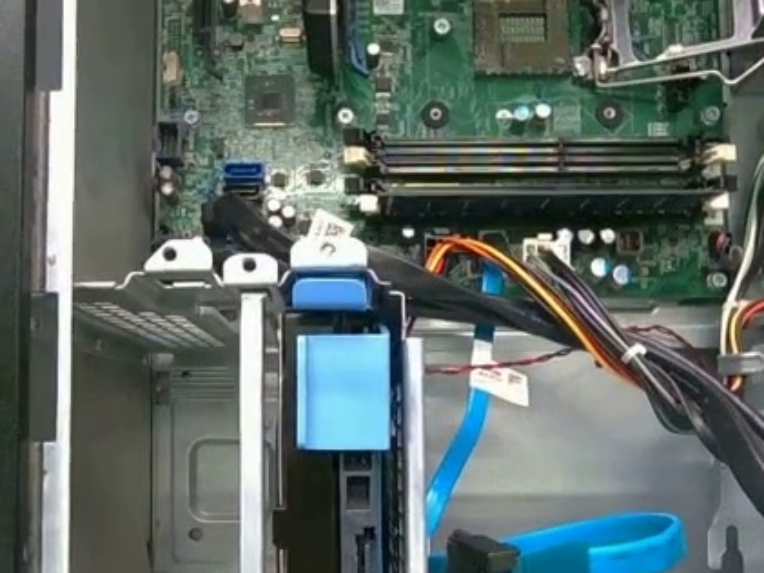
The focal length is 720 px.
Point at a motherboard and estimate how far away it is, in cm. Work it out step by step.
Position in the image: (392, 93)
Endpoints: (162, 121), (723, 121)
Size in pixels = 723 - 162 = 561 px
True size ≈ 23.8 cm
Distance from the camera = focal length × true size / size in pixels = 720 × 23.8 / 561 = 30.5 cm
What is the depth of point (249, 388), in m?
0.166
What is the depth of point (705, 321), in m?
0.310
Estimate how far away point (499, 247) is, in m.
0.271
